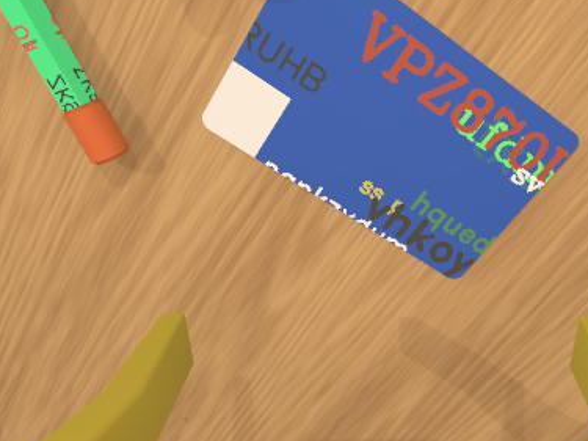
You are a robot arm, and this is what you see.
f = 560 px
What is the current distance between the fingertips and the card at (384, 115)? (in centimeters) 6.0 cm
Compute the displacement from the fingertips to point (373, 88) in the end-effector frame. (in centimeters) left: 0.2 cm / up: 4.2 cm / forward: 4.9 cm
how far sideways is point (410, 292) from the tool tip
(in centimeters) right: 0.9 cm
